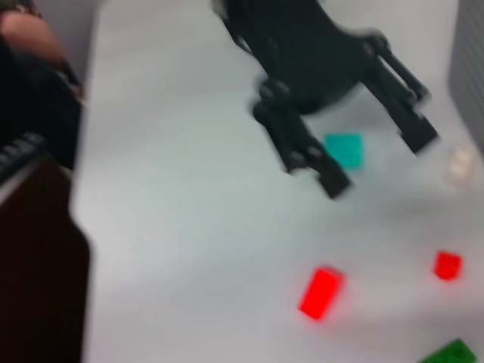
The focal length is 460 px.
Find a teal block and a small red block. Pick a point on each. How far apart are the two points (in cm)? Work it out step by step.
Teal block: pixel (343, 147), depth: about 38.1 cm
Small red block: pixel (327, 280), depth: about 30.5 cm
Difference in the image plane: about 9.9 cm
Depth difference = 38.1 - 30.5 = 7.6 cm
Distance = sqrt(difference in the image plane^2 + depth difference^2) = sqrt(9.9^2 + 7.6^2) = 12.5 cm
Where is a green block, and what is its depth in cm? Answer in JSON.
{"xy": [456, 352], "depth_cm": 27.3}
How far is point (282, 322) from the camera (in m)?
0.314
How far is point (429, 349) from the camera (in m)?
0.285
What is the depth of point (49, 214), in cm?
83.3
